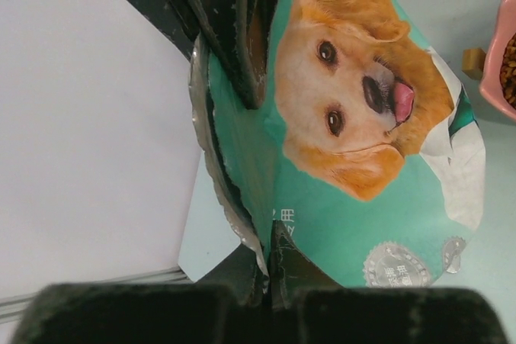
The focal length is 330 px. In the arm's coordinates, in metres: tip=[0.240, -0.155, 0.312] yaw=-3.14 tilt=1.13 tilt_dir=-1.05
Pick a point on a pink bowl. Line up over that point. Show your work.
Pink bowl: pixel (510, 19)
Spot straight below the gripper: (308, 222)
Offset right in the picture ≈ 0.051 m
Offset up in the picture ≈ 0.170 m
Picture right, in the arm's axes = (cos(yaw), sin(yaw)) = (cos(-3.14), sin(-3.14)) = (-1.000, -0.002)
Picture up, in the arm's axes = (-sin(yaw), cos(yaw)) = (0.002, -1.000)
Move = offset right · picture right + offset up · picture up = 0.051 · (-1.000, -0.002) + 0.170 · (0.002, -1.000) = (-0.051, -0.170) m
New position = tip + move = (0.240, -0.155) + (-0.051, -0.170) = (0.189, -0.325) m
Length of the move = √((-0.051)² + (-0.170)²) = 0.177 m
Lined up before moving (within 0.02 m)? 0.177 ≥ 0.02, so no
